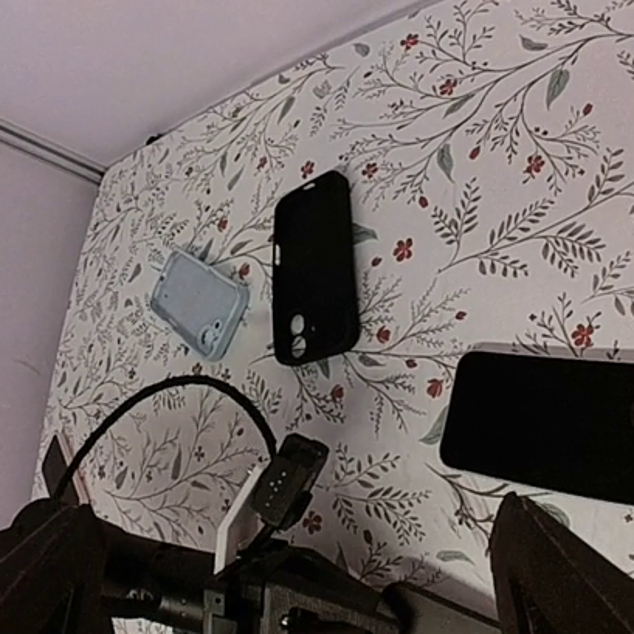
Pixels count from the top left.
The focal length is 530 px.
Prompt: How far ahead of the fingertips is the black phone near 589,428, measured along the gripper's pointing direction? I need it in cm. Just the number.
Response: 10.7

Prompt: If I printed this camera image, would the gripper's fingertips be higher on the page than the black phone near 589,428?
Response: no

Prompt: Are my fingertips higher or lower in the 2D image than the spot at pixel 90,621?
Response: higher

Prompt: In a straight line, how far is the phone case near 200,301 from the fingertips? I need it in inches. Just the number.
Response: 16.8

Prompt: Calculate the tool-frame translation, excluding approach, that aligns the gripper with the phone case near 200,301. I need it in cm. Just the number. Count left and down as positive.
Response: 8.4, 16.0

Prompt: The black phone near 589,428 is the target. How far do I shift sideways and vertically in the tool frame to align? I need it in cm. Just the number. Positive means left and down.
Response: -14.9, 8.2

